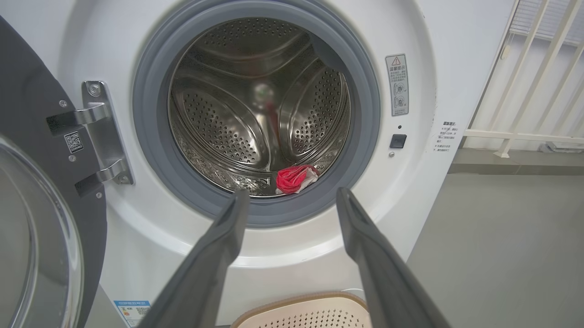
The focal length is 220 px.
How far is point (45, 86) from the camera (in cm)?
18.6
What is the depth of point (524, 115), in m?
1.199
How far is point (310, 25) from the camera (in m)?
0.240
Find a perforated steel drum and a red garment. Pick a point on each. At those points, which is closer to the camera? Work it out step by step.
Perforated steel drum: pixel (290, 122), depth ~ 61.9 cm
Red garment: pixel (290, 178), depth ~ 40.5 cm
Depths: 40.5 < 61.9
Closer: red garment
